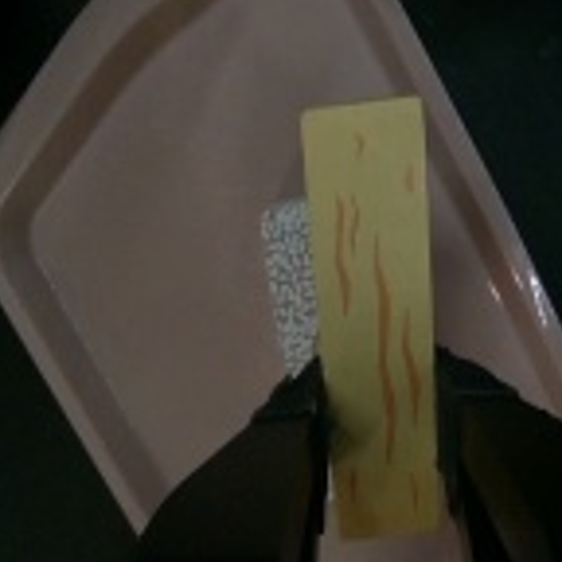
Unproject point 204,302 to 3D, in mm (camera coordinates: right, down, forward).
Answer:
(-25, 5, 207)

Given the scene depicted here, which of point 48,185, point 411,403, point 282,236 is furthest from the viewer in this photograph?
point 48,185

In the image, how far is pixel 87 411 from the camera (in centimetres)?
21.2

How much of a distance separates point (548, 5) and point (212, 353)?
5.26 inches

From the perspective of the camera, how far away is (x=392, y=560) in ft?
0.682

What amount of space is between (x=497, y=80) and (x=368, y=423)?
0.100 m

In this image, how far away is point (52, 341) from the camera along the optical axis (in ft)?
0.696

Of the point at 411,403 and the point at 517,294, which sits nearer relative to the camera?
the point at 411,403

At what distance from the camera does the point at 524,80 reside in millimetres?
181

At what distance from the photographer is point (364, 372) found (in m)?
0.126

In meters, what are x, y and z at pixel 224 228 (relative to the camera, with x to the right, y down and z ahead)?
(-0.018, -0.013, 0.203)

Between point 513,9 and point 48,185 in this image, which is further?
point 48,185

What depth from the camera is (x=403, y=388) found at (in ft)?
0.412

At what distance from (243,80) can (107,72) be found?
4.2cm

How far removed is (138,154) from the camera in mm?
206

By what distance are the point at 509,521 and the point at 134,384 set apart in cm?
15.5

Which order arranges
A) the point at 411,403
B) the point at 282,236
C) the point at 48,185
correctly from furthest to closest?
1. the point at 48,185
2. the point at 282,236
3. the point at 411,403

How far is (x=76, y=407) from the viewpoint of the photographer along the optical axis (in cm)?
21.2

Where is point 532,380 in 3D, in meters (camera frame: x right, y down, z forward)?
(0.081, 0.024, 0.190)

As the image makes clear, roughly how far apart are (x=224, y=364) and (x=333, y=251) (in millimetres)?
93

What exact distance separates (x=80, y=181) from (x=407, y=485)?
0.136m

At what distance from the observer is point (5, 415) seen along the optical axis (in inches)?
9.04
